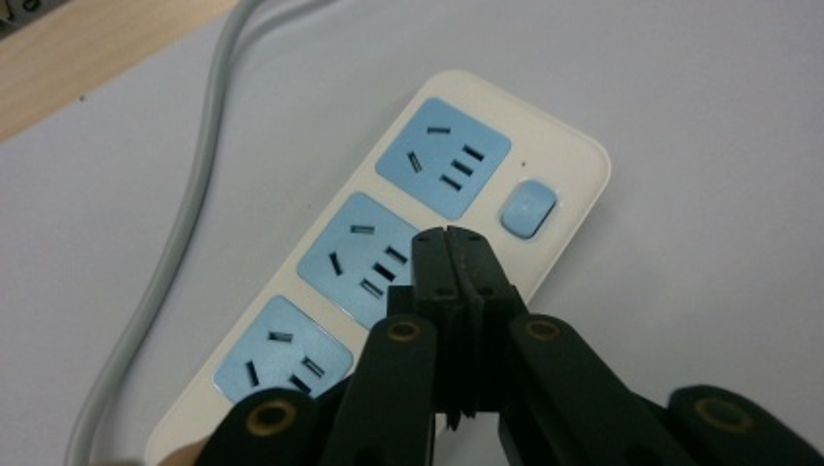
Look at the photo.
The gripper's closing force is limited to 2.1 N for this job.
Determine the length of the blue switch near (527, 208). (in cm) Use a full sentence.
Judging from the image, the blue switch near (527, 208) is about 1.8 cm long.
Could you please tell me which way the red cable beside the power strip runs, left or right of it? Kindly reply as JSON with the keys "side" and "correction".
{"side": "left", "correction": "The cable is grey, not red."}
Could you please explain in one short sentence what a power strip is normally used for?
It is used to supply electricity to several plugged-in devices at once.
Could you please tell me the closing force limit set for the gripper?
2.1 N
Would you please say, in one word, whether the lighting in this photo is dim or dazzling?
Dim
